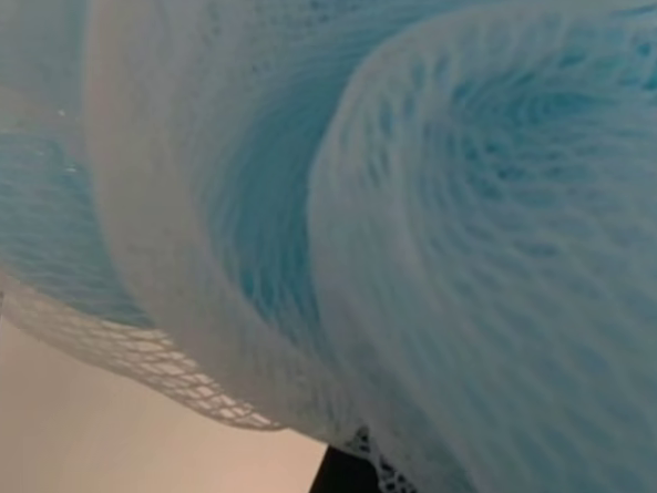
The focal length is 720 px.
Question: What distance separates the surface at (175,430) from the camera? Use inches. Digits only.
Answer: 12.6

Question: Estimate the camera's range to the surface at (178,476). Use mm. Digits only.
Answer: 318

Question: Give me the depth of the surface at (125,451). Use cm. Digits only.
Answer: 32.5

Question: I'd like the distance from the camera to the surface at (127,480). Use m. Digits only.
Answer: 0.325

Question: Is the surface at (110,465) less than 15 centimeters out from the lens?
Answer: no

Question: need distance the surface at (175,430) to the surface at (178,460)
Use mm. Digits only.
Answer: 13

